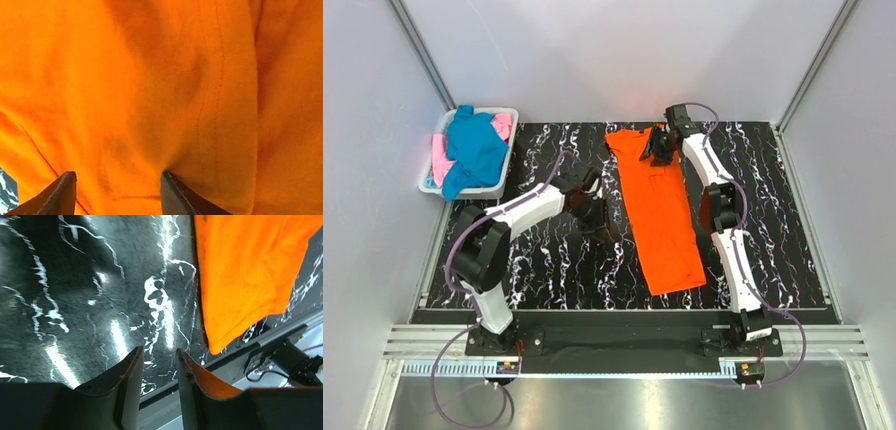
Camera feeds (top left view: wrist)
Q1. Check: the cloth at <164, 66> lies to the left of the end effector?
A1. no

